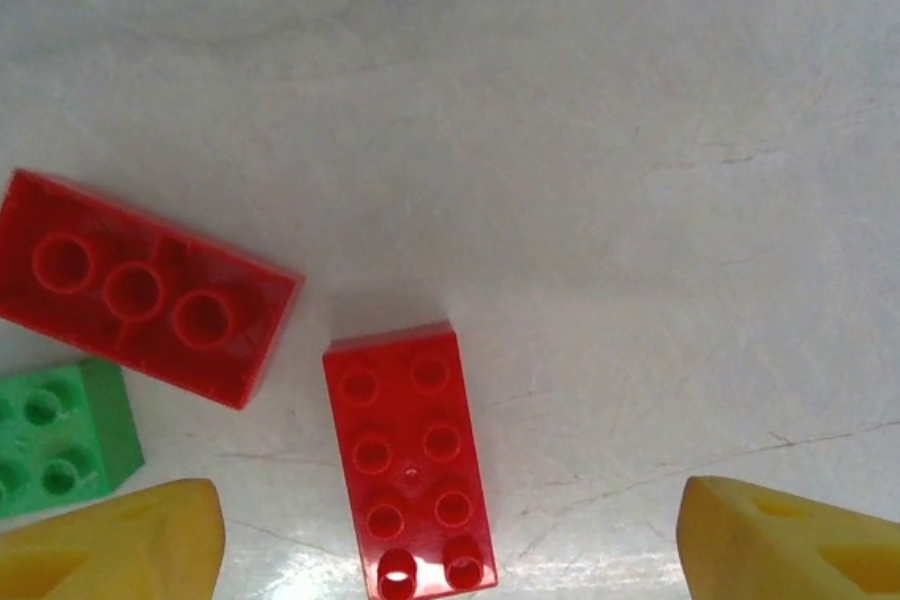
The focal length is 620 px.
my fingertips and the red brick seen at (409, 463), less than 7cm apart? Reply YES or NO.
YES

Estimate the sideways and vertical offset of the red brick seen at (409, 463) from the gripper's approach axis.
left: 0.9cm and down: 3.1cm

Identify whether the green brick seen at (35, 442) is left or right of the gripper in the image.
left

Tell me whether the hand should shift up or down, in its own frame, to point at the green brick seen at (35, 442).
down

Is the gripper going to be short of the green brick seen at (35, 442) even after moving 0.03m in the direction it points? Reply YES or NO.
YES

